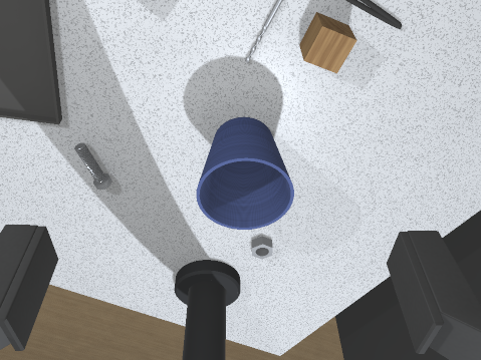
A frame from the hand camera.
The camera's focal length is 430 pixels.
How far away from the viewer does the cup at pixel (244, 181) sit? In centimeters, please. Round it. Roughly 45 cm.
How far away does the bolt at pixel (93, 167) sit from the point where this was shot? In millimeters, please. Roughly 455 mm.
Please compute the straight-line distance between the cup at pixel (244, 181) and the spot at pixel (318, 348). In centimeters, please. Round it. Roughly 242 cm.
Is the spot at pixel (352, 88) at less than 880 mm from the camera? Yes.
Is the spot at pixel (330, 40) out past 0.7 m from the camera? No.
